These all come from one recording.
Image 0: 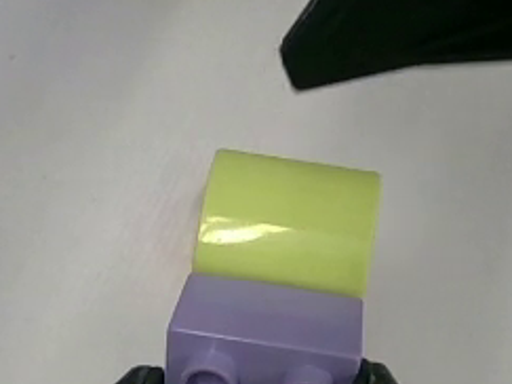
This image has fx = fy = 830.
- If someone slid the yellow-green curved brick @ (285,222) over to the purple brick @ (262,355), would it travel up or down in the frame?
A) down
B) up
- A
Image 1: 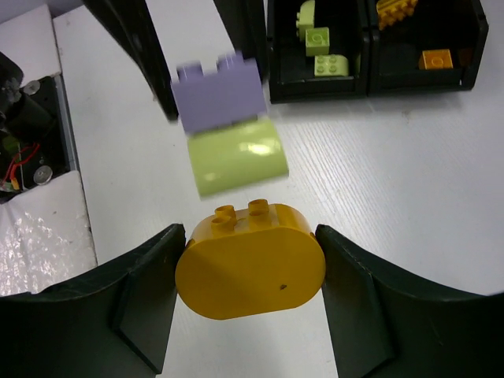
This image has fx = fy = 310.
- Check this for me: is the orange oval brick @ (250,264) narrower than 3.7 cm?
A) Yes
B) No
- B
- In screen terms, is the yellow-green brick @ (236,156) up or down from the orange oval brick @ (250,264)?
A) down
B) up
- B
